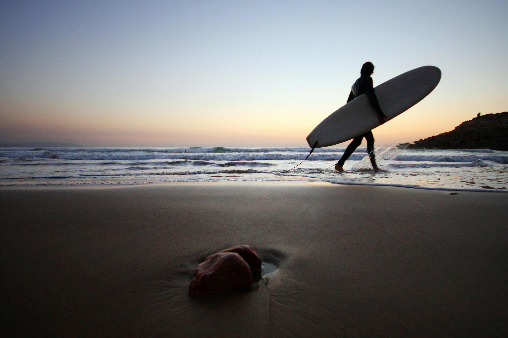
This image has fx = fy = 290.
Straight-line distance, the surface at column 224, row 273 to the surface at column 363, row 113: 3.7 meters.
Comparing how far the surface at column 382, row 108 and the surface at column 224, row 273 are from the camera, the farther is the surface at column 382, row 108.
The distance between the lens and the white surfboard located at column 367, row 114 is 4.4 meters.
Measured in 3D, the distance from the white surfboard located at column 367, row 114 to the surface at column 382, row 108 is 0.3 meters.
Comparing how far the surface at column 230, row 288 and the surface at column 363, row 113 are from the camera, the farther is the surface at column 363, row 113.
